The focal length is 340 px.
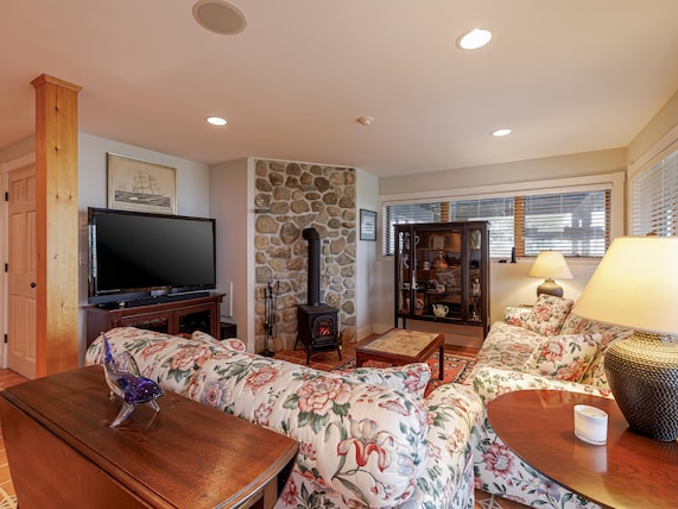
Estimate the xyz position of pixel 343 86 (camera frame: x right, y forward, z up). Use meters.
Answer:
(0.03, 2.21, 1.10)

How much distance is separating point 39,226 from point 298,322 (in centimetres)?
258

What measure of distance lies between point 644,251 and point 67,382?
2006 millimetres

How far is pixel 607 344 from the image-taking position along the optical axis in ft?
5.64

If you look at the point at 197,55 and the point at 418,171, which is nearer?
the point at 197,55

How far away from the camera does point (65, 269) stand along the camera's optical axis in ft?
6.80

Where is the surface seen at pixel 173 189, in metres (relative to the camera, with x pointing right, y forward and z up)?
(-1.87, 3.79, 0.73)

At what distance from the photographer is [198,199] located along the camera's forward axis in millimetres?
4089

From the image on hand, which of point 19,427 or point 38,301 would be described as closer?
point 19,427

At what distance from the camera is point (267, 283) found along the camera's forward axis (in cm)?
399

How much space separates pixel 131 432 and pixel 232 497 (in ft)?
1.31

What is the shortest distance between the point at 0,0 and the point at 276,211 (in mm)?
2773

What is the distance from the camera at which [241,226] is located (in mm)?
3898

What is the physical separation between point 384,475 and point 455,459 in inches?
17.0

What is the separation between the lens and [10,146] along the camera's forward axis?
339 cm

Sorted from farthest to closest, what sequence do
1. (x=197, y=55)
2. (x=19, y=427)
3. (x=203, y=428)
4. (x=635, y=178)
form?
(x=635, y=178) > (x=197, y=55) > (x=19, y=427) > (x=203, y=428)

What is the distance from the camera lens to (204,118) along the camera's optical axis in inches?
107

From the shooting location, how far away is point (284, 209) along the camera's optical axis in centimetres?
409

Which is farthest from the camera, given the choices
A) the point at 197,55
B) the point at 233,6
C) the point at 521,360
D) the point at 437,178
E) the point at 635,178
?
the point at 437,178

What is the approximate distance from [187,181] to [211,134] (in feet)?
3.54

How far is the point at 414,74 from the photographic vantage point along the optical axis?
207 centimetres

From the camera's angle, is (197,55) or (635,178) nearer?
(197,55)

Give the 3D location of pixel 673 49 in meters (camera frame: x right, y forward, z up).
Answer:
(1.78, 1.85, 1.09)
